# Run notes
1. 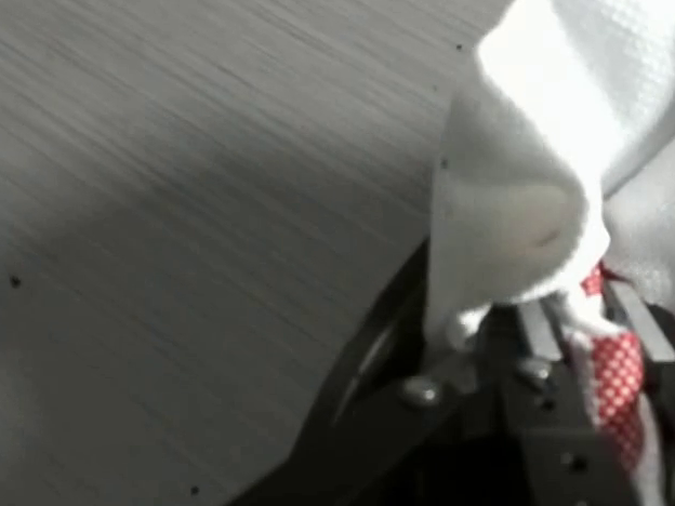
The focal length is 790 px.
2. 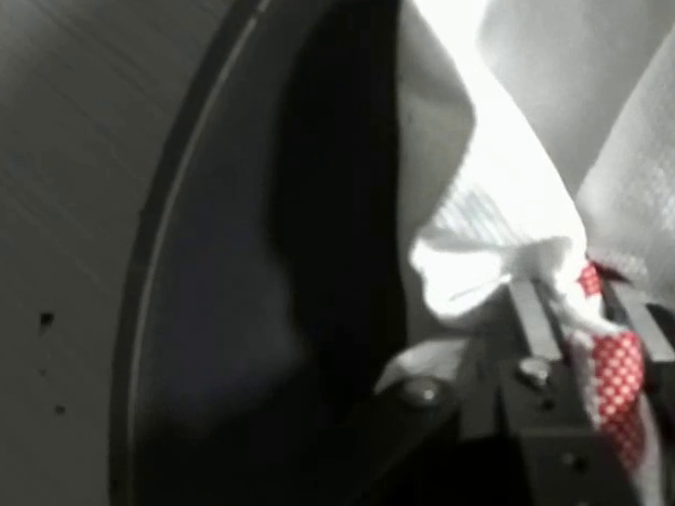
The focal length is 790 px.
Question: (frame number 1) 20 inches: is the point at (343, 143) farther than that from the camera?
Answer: No

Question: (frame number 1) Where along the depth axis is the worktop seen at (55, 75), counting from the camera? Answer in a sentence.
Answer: In camera coordinates, the worktop seen at (55, 75) has a depth of 10.1 inches.

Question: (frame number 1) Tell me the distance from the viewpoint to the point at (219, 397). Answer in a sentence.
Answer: In camera coordinates, the point at (219, 397) has a depth of 9.3 inches.

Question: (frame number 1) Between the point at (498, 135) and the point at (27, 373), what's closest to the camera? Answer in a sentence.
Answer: Depth-wise, of the point at (498, 135) and the point at (27, 373), the nearer is the point at (498, 135).

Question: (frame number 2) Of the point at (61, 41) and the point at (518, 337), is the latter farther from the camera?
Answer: No

